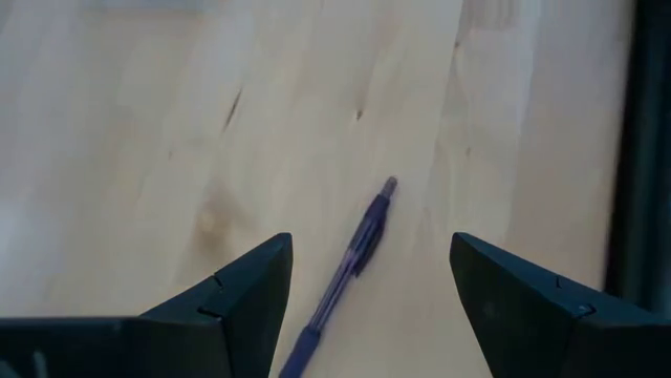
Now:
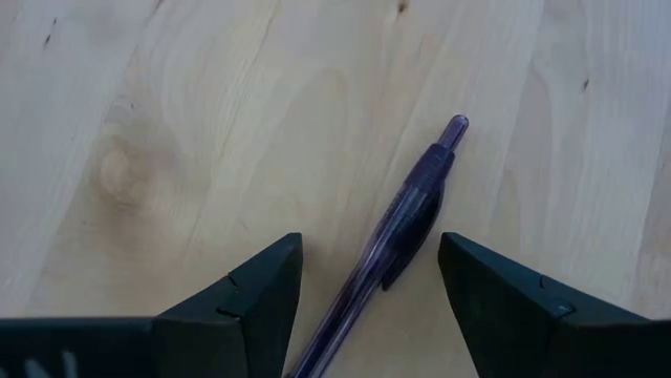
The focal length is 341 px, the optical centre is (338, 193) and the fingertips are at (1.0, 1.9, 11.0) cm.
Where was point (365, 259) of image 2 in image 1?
[344, 259]
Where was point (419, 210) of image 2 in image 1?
[372, 232]
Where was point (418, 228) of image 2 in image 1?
[372, 242]
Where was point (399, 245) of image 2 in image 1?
[362, 251]
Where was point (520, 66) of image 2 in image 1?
[430, 144]
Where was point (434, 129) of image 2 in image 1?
[378, 186]
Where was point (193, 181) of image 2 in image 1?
[250, 223]
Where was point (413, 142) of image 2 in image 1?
[367, 194]
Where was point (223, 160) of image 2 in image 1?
[266, 211]
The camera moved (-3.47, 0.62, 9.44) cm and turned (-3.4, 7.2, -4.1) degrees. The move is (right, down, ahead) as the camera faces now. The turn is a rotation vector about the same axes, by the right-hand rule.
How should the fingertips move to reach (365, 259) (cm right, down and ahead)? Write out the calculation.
Match in image 1: (344, 259)
Lens distortion: small
Without the rotation = (344, 259) rotated by (3.4, -7.2, 4.1) degrees = (297, 237)
Disparity in x = 297 − 365 = -68 px
Pixels from centre = 297 − 338 = -41 px
Depth = (focal length × move right − pixels from centre × move ahead) ÷ disparity = (341 × (-3.47) − (-41) × 9.44) ÷ (-68) = (-1183.27 − (-387.04)) ÷ (-68) = -796.23 ÷ (-68) = 11.7 cm
Right of the camera = (x − centre x) × depth ÷ focal length = (365 − 338) × 11.7 ÷ 341 = 0.9 cm
Down from the camera = (y − centre y) × depth ÷ focal length = (259 − 193) × 11.7 ÷ 341 = 2.3 cm
From the fingertips = (right, down, depth) − fingertips = (0.9, 2.3, 11.7) − (1.0, 1.9, 11.0) = (-0.1, 0.4, 0.7) cm
Between the fingers? maybe
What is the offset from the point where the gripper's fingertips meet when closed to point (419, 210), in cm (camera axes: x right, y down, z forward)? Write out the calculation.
Match in image 1: (372, 232)
Lens distortion: small
Without the rotation = (372, 232) rotated by (3.4, -7.2, 4.1) degrees = (327, 212)
Disparity in x = 327 − 419 = -92 px
Pixels from centre = 327 − 338 = -11 px
Depth = (focal length × move right − pixels from centre × move ahead) ÷ disparity = (341 × (-3.47) − (-11) × 9.44) ÷ (-92) = (-1183.27 − (-103.84)) ÷ (-92) = -1079.43 ÷ (-92) = 11.7 cm
Right of the camera = (x − centre x) × depth ÷ focal length = (419 − 338) × 11.7 ÷ 341 = 2.8 cm
Down from the camera = (y − centre y) × depth ÷ focal length = (210 − 193) × 11.7 ÷ 341 = 0.6 cm
From the fingertips = (right, down, depth) − fingertips = (2.8, 0.6, 11.7) − (1.0, 1.9, 11.0) = (1.8, -1.3, 0.7) cm
Between the fingers? maybe
